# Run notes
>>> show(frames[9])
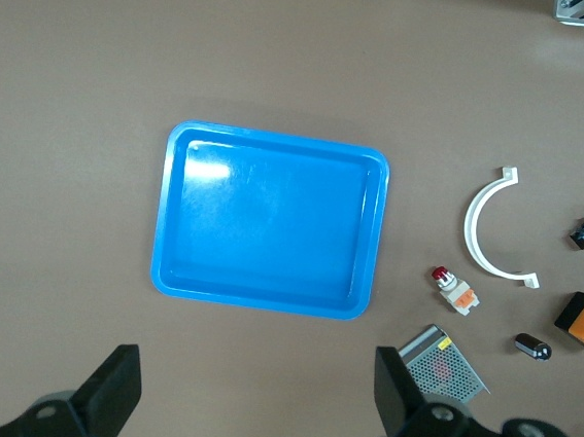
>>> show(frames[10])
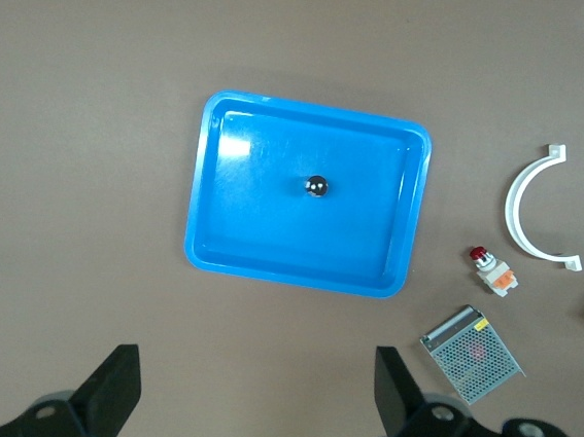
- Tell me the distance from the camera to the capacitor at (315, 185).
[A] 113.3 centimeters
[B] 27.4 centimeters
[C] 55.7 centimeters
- C
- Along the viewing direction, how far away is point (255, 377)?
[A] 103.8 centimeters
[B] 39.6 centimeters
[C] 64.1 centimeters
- C
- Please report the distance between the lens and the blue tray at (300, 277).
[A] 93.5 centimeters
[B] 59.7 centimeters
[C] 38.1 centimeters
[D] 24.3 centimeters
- B
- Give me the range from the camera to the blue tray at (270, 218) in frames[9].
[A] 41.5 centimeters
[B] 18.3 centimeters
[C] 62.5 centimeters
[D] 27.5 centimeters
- C
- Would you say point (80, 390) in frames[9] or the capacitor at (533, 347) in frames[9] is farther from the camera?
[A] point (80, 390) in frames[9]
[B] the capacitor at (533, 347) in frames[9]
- B
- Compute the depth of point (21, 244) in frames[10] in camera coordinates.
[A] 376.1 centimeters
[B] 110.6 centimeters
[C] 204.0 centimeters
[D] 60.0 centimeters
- D
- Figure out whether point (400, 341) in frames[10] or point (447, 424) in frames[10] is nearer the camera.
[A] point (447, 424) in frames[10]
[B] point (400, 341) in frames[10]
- A
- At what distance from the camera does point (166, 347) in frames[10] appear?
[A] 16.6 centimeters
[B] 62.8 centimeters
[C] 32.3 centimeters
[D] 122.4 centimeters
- B
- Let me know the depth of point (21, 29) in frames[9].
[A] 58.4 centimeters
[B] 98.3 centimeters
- A
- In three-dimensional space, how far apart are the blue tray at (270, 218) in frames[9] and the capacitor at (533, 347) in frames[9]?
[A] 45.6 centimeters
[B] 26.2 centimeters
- A
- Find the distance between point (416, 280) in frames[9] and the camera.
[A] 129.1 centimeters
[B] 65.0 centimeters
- B
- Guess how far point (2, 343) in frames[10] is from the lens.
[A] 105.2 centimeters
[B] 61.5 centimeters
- B
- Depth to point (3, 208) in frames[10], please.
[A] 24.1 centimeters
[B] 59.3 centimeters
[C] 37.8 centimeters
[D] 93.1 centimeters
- B
